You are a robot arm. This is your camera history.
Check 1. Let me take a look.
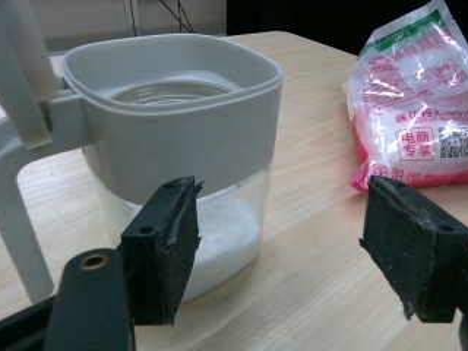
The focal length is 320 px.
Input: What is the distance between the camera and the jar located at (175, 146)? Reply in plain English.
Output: Roughly 10.1 cm from the viewpoint.
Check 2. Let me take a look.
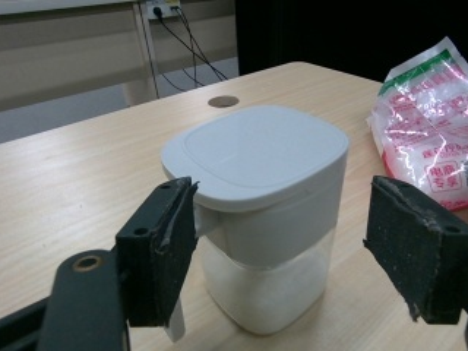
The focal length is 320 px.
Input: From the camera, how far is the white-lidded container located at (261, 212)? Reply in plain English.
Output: I'd say 13.5 cm.
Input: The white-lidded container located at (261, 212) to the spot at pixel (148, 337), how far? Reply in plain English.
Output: Close to 12.3 cm.
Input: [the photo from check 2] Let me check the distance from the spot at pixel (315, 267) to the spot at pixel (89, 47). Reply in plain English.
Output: About 159.7 cm.
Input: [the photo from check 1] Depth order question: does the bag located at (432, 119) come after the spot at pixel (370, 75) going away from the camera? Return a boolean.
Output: False
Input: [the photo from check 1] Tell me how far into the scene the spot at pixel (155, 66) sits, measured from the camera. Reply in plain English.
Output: 15.1 cm, roughly.
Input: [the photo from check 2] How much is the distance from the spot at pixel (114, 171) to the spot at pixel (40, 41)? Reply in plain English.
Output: Straight line: 132.6 cm.
